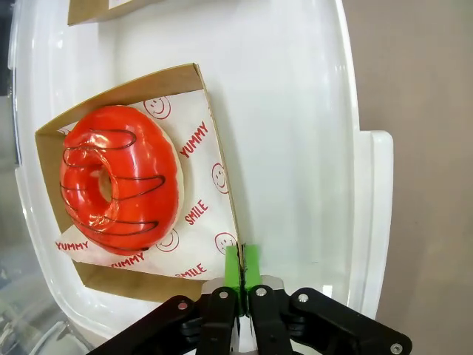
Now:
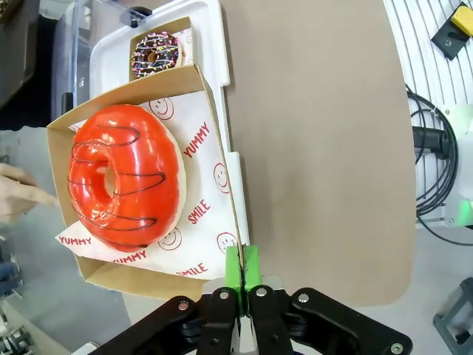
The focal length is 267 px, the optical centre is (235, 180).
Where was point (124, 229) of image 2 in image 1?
moved
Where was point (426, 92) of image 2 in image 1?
out of view
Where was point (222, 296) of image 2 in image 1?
on the gripper
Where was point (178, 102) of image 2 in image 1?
moved
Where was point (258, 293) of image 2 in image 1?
on the gripper
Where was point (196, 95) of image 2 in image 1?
moved
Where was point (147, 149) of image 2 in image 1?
moved
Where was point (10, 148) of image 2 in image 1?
out of view
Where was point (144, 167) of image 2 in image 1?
moved
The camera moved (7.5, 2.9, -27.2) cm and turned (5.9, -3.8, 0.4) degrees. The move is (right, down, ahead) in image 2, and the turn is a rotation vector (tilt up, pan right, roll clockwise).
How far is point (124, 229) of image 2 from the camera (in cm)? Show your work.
In image 1: it moved, so can't triangulate
Depth by eye ≈ 14.2 cm
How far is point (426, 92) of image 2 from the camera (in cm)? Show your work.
In image 1: out of view, so can't triangulate
Depth by eye ≈ 40.4 cm
